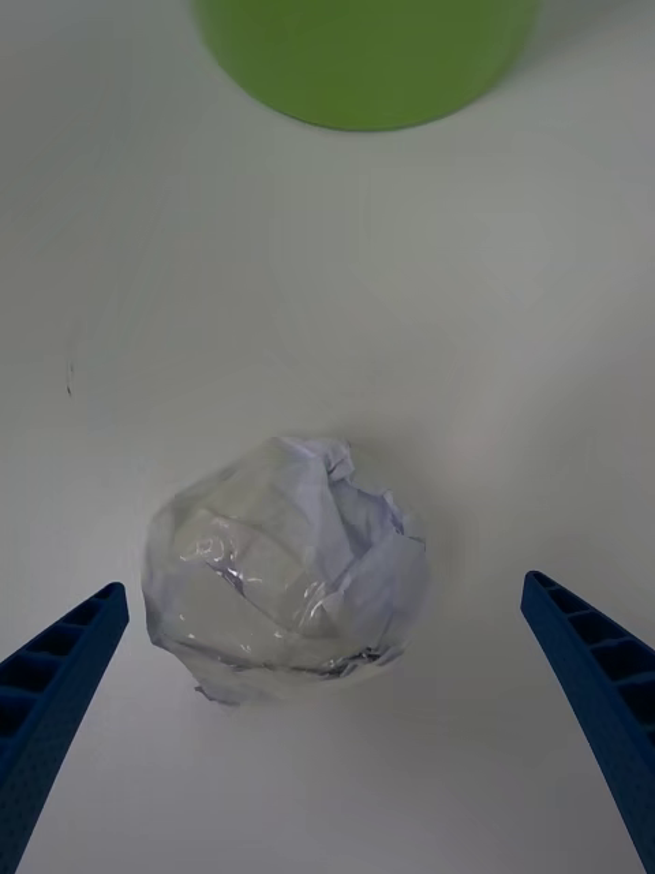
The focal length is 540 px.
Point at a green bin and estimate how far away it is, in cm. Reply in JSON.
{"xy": [347, 64], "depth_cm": 18.8}
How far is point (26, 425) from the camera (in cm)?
20.1
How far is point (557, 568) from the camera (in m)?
0.187
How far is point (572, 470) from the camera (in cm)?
19.3
